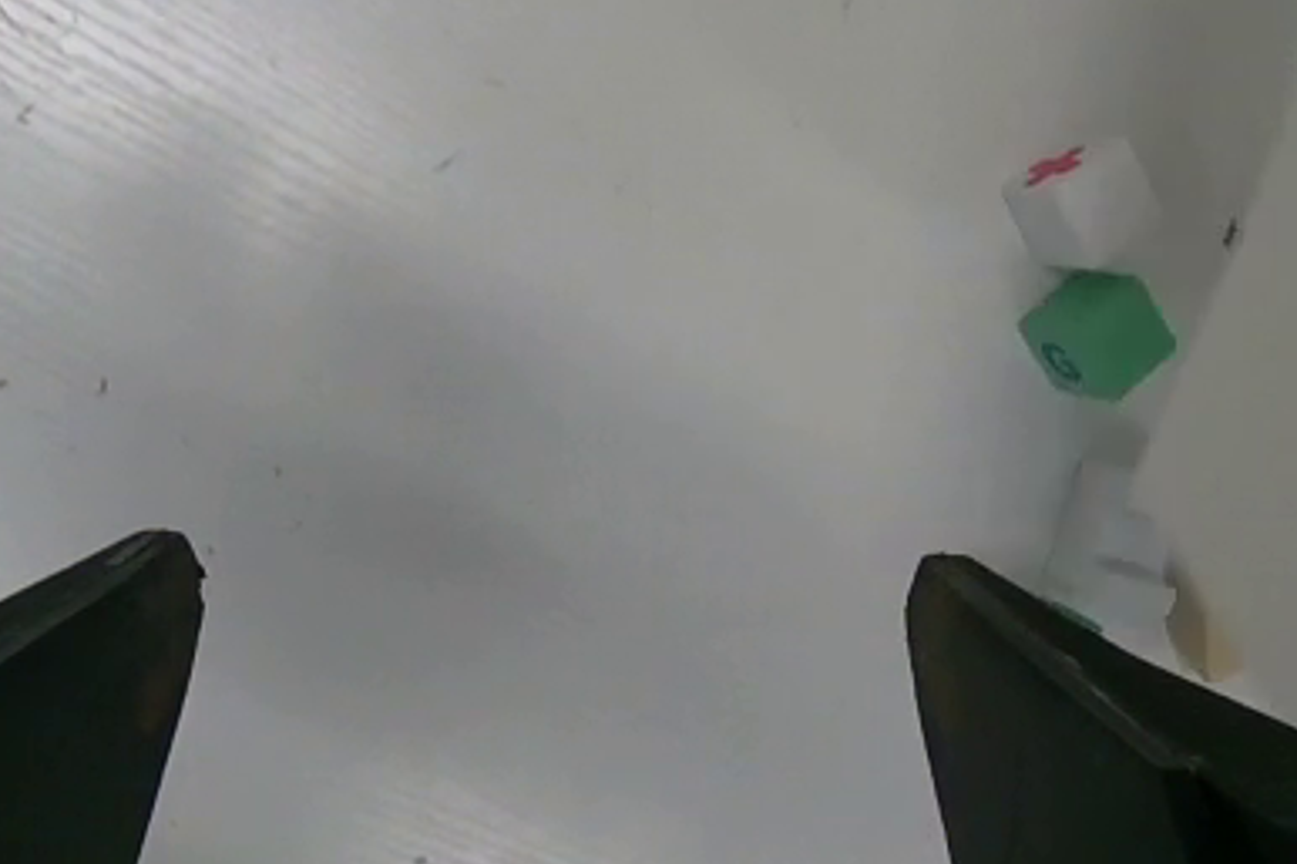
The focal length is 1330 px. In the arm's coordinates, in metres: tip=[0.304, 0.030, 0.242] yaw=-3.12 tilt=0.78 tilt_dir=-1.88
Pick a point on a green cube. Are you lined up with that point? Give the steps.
Green cube: pixel (1103, 337)
Going straight down, the gripper lands at: (326, 365)
Offset right in the image ≈ 0.231 m
Offset up in the image ≈ 0.006 m
Image right, in the arm's axes = (cos(yaw), sin(yaw)) = (cos(-3.12), sin(-3.12)) = (-1.000, -0.022)
Image up, in the arm's axes = (-sin(yaw), cos(yaw)) = (0.022, -1.000)
Move = offset right · image right + offset up · image up = 0.231 · (-1.000, -0.022) + 0.006 · (0.022, -1.000) = (-0.231, -0.011) m
Target = tip + move = (0.304, 0.030) + (-0.231, -0.011) = (0.073, 0.019) m
Distance to move = √((-0.231)² + (-0.011)²) = 0.231 m
Lined up (within 0.02 m)? 0.231 ≥ 0.02, so no
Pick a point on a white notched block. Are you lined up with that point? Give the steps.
White notched block: pixel (1080, 203)
Going straight down, the gripper lands at: (326, 365)
Offset right in the image ≈ 0.219 m
Offset up in the image ≈ 0.046 m
Image right, in the arm's axes = (cos(yaw), sin(yaw)) = (cos(-3.12), sin(-3.12)) = (-1.000, -0.022)
Image up, in the arm's axes = (-sin(yaw), cos(yaw)) = (0.022, -1.000)
Move = offset right · image right + offset up · image up = 0.219 · (-1.000, -0.022) + 0.046 · (0.022, -1.000) = (-0.218, -0.051) m
Target = tip + move = (0.304, 0.030) + (-0.218, -0.051) = (0.086, -0.021) m
Distance to move = √((-0.218)² + (-0.051)²) = 0.224 m
Lined up (within 0.02 m)? 0.224 ≥ 0.02, so no
